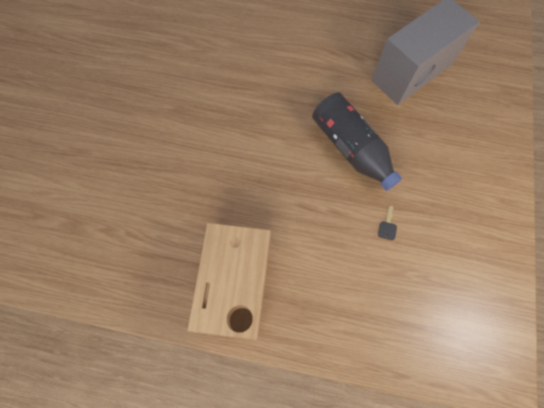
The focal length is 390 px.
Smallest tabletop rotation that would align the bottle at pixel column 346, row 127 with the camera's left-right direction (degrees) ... 55
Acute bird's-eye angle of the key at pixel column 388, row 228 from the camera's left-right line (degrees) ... 75
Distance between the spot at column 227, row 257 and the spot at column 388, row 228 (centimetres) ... 24.9
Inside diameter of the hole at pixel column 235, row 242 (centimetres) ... 1.4
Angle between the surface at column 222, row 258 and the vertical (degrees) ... 90
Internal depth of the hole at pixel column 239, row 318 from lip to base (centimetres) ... 4.1
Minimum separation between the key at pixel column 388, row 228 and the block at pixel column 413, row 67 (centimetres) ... 18.4
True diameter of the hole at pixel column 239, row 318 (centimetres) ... 3.3
